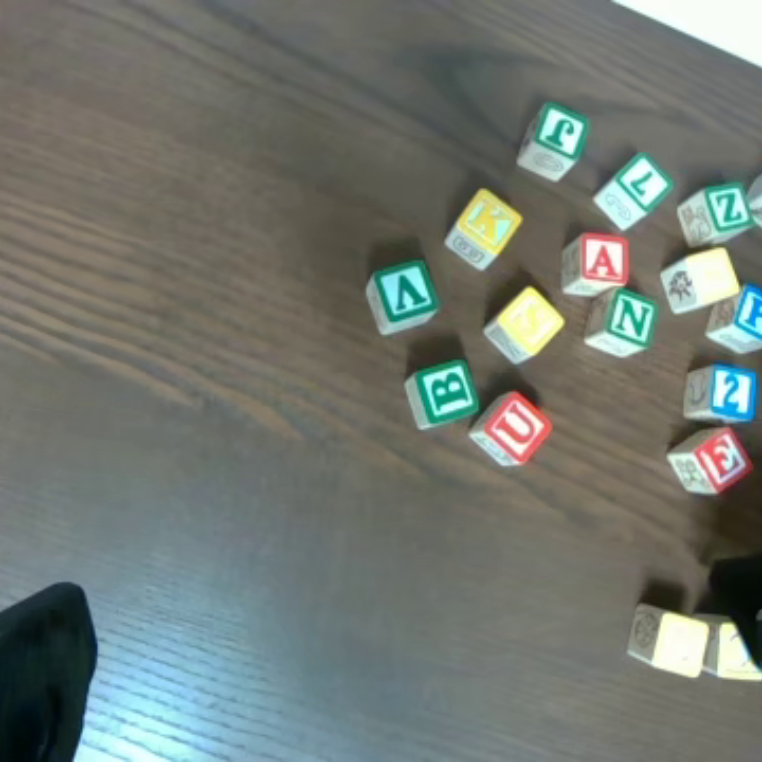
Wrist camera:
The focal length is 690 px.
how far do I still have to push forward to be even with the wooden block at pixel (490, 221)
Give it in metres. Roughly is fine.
0.33 metres
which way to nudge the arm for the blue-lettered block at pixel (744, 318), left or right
right
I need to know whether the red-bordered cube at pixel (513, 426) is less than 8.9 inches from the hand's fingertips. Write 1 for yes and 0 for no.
0
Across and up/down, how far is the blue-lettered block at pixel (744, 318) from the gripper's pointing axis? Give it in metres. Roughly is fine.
0.20 metres to the right, 0.08 metres down
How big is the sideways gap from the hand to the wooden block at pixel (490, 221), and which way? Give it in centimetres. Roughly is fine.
4 centimetres to the right
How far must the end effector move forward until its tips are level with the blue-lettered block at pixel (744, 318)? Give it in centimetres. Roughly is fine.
32 centimetres
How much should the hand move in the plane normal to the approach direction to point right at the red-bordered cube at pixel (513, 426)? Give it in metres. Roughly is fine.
0.05 metres to the right, 0.12 metres down
